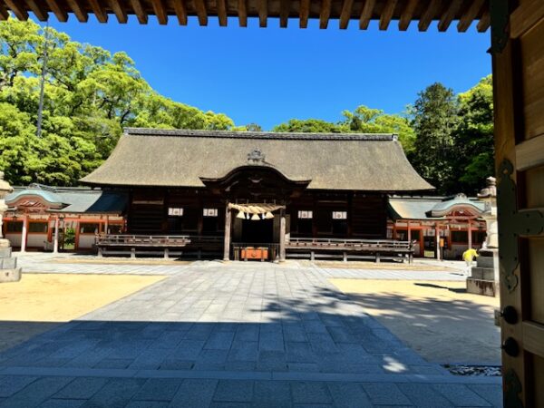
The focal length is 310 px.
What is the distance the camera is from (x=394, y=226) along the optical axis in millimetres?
21453

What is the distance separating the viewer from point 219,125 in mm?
41250

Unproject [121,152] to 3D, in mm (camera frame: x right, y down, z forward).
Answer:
(-9936, -3392, 20203)

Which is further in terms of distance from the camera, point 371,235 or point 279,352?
point 371,235

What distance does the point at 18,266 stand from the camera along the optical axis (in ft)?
43.0

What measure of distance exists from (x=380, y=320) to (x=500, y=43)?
204 inches

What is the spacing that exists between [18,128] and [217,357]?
2863 cm

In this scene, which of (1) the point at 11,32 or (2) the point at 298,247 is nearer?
(2) the point at 298,247

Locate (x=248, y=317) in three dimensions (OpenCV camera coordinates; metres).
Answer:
(-0.42, 2.08, 5.59)

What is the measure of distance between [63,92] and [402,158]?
31283 mm

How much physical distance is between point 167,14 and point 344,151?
1980 centimetres

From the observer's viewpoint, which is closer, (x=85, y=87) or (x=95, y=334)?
(x=95, y=334)

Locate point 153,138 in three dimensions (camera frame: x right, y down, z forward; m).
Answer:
(-8.54, -4.74, 22.02)

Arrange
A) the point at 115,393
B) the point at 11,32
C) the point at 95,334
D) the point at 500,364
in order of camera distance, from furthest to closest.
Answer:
the point at 11,32, the point at 95,334, the point at 500,364, the point at 115,393

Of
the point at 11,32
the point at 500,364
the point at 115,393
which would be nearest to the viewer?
the point at 115,393

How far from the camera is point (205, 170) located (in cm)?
1923

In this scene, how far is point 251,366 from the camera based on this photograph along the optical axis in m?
3.55

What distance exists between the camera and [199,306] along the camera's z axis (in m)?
6.41

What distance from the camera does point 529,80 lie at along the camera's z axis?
158cm

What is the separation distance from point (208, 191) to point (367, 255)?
32.5 ft

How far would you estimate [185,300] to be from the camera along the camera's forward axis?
688cm

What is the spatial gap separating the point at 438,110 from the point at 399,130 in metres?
7.12

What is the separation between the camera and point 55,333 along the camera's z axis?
465 centimetres
